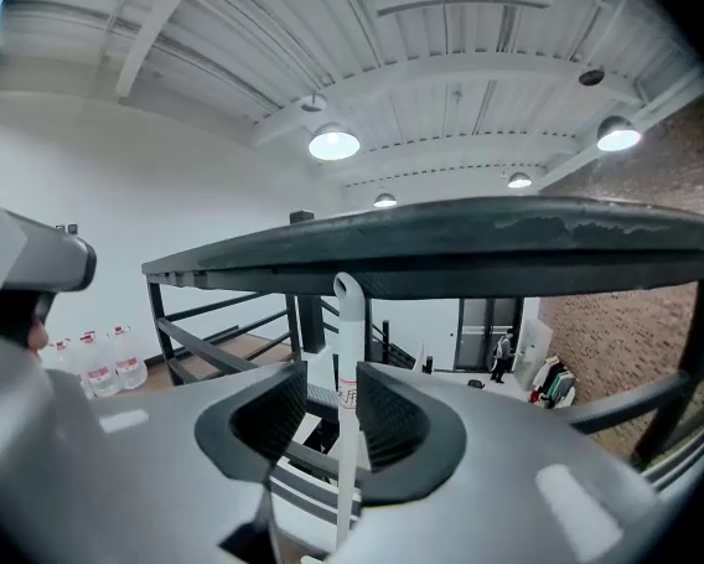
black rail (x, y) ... column 498, row 237
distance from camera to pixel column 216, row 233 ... 187 cm
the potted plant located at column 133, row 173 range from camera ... not visible
